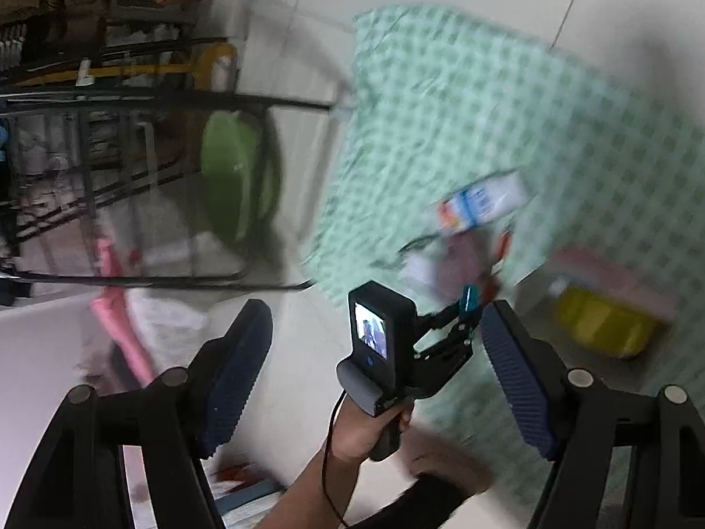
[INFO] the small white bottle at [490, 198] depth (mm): 383
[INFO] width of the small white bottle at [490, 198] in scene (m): 0.046
